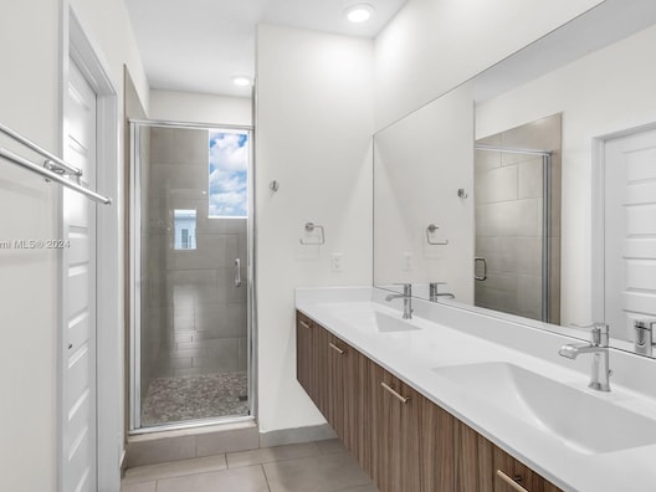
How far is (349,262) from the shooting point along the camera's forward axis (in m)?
2.71

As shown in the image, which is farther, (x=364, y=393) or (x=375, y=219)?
(x=375, y=219)

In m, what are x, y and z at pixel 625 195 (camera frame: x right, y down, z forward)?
(0.86, -0.15, 1.25)

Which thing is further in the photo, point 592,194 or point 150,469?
point 150,469

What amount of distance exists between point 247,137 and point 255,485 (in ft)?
6.57

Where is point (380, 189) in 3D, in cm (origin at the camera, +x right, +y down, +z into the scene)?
(34, -37, 269)

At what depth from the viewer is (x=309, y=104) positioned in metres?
2.61

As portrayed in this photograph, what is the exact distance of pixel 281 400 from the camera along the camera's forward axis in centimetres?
257

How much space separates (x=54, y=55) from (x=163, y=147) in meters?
1.41

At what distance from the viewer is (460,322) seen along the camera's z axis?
6.29 ft

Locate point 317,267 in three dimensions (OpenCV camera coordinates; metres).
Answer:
(-0.07, 0.14, 2.63)

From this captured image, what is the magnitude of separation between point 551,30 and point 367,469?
1.70m

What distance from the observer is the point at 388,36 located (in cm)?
259

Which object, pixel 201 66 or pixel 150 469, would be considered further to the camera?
pixel 201 66

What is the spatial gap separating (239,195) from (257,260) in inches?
17.9

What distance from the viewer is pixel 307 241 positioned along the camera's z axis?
2608mm

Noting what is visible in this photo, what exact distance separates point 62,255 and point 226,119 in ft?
9.20

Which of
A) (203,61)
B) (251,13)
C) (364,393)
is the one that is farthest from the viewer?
(203,61)

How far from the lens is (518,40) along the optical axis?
165cm

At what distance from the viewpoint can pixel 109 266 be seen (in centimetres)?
197

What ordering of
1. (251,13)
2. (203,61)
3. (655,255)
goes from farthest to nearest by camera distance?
(203,61) > (251,13) > (655,255)

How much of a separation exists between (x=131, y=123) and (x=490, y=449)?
2.42 meters

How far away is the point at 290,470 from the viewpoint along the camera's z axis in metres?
2.27
